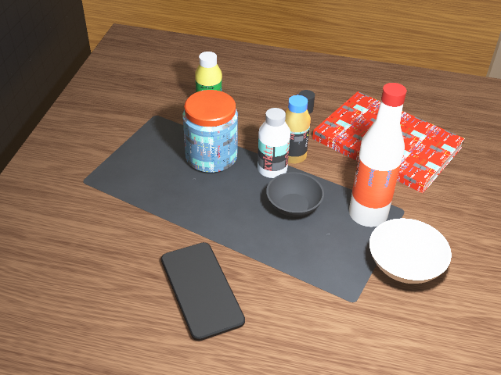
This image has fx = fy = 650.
Prompt: Measure how far the bowl seen at (409, 251) and the jar seen at (210, 130) are from each other. Use millimeters.
Response: 345 mm

Prompt: Please verify whether the lens is less than 500 mm from the jar seen at (210, 130).
Response: nope

Prompt: How far away from the viewer does the phone seen at (202, 291) sit? Use millimeters.
Response: 876 mm

